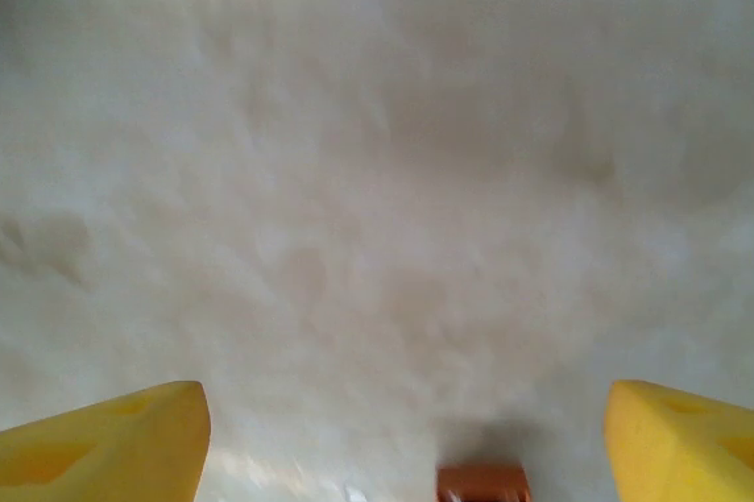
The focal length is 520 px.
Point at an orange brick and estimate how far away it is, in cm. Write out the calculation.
Pixel: (483, 496)
Opposite edges: (436, 491), (529, 491)
Span in the image = 529 − 436 = 93 px
True span ≈ 3.0 cm
Depth = focal length × true span ÷ span in the image = 520 × 3.0 ÷ 93 = 16.8 cm
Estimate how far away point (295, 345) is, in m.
0.200
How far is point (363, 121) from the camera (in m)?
0.199
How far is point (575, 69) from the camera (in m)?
0.193
